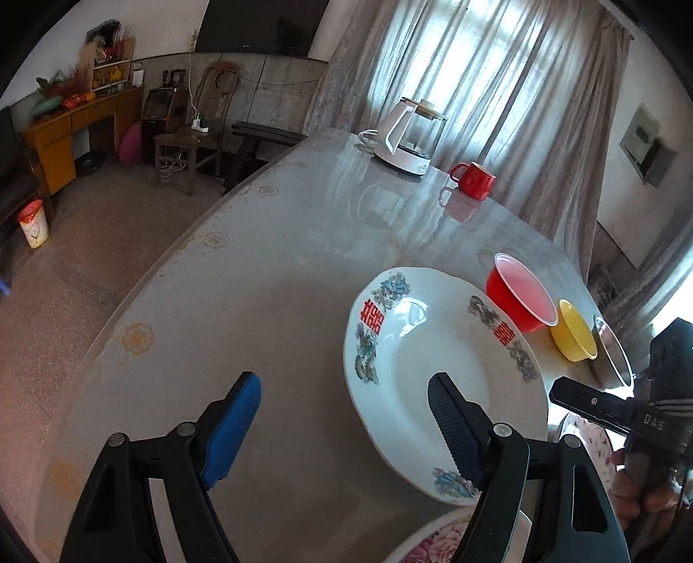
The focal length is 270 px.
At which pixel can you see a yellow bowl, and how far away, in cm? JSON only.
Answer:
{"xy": [572, 334], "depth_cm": 26.9}

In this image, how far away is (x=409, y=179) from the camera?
0.509m

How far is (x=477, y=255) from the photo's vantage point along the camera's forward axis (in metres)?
0.383

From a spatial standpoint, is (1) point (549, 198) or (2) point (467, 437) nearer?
(2) point (467, 437)

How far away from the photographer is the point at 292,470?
0.423 feet

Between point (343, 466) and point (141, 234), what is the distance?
158.6cm

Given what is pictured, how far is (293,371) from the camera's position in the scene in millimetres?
171

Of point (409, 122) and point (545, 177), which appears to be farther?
point (545, 177)

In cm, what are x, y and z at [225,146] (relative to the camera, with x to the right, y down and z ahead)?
(-92.1, -120.2, 165.8)

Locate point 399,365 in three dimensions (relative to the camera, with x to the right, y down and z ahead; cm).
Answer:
(4.0, 4.7, 19.0)

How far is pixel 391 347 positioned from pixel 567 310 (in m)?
0.370

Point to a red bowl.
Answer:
(520, 295)

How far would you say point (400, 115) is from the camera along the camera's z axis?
1.366 ft

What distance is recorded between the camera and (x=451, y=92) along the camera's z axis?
1.170 metres

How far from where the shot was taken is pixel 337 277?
0.796 feet

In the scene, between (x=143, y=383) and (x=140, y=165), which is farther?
(x=140, y=165)

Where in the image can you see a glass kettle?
[407,134]

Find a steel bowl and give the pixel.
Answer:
(613,351)

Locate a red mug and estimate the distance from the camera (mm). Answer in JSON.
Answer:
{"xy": [474, 180], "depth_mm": 581}

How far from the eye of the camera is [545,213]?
1.353 metres

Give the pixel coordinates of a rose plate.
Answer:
(433, 546)

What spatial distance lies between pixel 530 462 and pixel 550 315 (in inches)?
11.08

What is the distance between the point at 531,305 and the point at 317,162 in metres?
0.407
